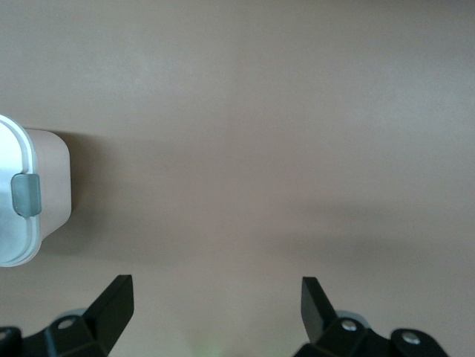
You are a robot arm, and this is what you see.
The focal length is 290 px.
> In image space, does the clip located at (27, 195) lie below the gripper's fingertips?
No
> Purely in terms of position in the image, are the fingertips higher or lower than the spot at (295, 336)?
Higher
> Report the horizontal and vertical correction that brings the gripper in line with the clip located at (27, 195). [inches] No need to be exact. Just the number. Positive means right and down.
-12, 0
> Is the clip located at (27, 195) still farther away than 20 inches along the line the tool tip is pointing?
No
